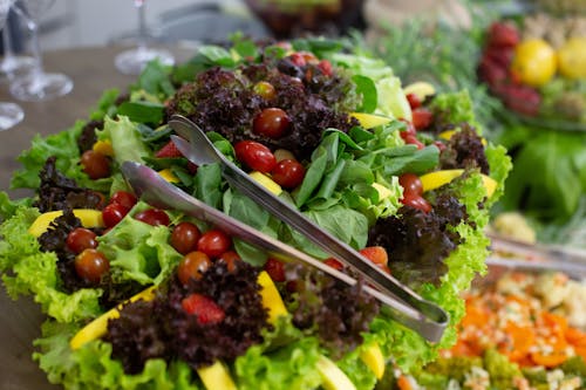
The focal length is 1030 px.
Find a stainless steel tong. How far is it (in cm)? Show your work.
Position in the image: (324, 239)
Edges: (169, 122), (441, 333)
Span in the image = √((441 - 169)² + (333 - 122)²) = 344 px
Actual span ≈ 22.5 cm
Depth = focal length × actual span / span in the image = 1030 × 22.5 / 344 = 67.4 cm
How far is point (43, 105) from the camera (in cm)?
101.5
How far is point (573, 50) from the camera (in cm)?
130.8
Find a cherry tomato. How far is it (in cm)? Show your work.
Position in the image: (256, 156)
Edges: (234, 145), (273, 166)
Span in the image = √((273 - 234)² + (166 - 145)²) = 44 px
Actual span ≈ 3.1 cm
Depth = focal length × actual span / span in the image = 1030 × 3.1 / 44 = 72.6 cm
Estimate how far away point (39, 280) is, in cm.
67.3
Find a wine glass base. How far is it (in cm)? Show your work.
Position in the image: (41, 87)
Edges: (11, 90), (72, 83)
Span in the image = √((72 - 11)² + (90 - 83)²) = 61 px
Actual span ≈ 6.2 cm
Depth = focal length × actual span / span in the image = 1030 × 6.2 / 61 = 104.7 cm
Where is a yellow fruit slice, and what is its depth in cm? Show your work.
Position in the image: (103, 320)
Edges: (69, 347), (154, 286)
Span in the image = √((154 - 69)² + (347 - 286)²) = 105 px
Actual span ≈ 6.5 cm
Depth = focal length × actual span / span in the image = 1030 × 6.5 / 105 = 63.8 cm
